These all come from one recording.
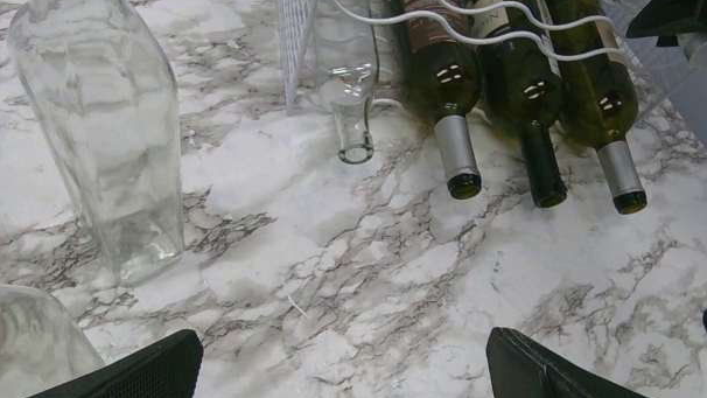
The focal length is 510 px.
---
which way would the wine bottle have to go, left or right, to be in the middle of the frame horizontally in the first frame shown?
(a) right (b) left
(b)
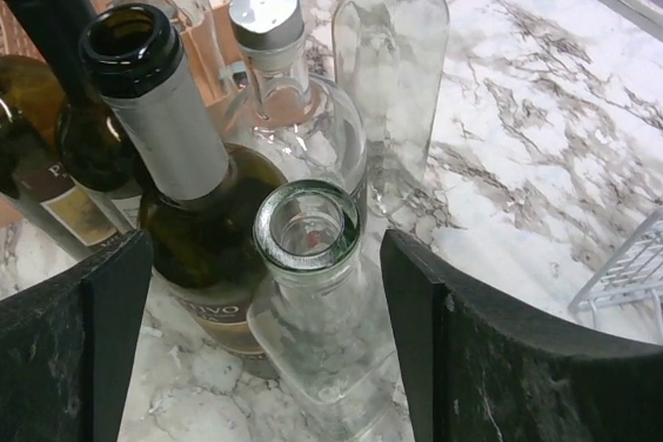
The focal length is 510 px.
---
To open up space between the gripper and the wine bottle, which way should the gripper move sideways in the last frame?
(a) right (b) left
(a)
